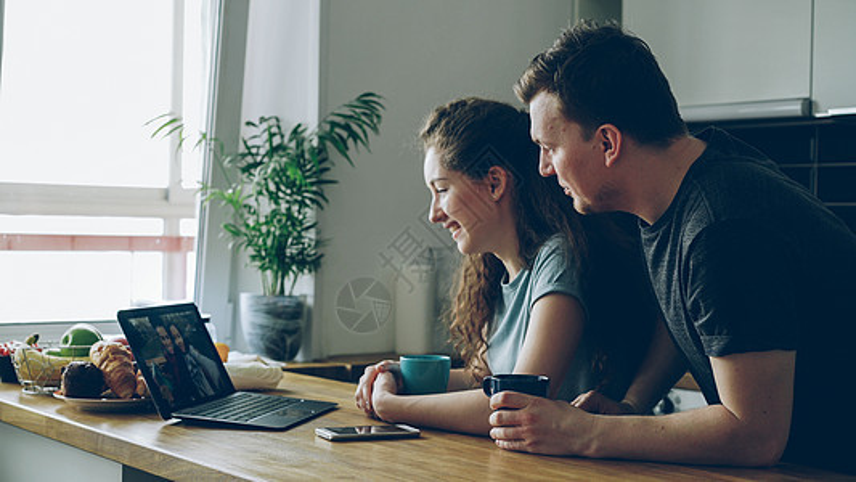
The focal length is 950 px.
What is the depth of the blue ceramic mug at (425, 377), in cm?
178.9
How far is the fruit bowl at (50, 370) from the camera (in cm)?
204.3
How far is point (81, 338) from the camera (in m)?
2.096
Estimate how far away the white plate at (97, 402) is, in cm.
181.5
